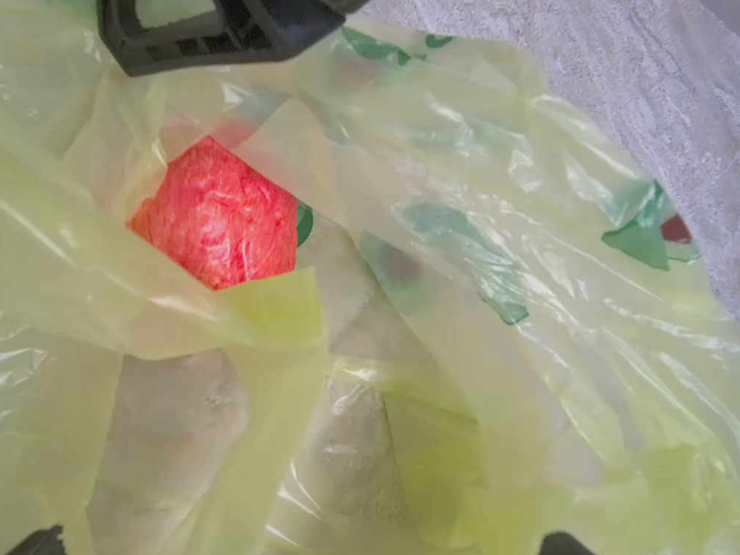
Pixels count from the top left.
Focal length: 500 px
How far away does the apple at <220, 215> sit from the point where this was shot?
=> 173 millimetres
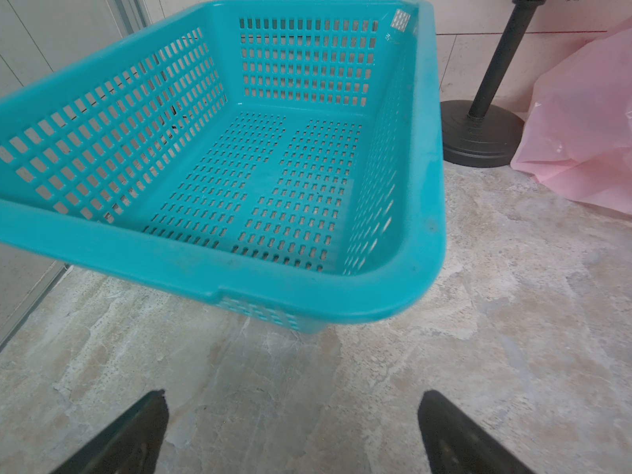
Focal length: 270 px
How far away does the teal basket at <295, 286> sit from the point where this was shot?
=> 72 millimetres
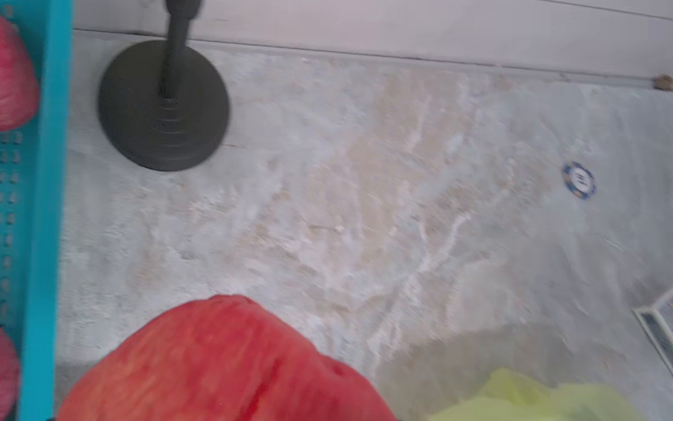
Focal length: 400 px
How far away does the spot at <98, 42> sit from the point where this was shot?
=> 303 millimetres
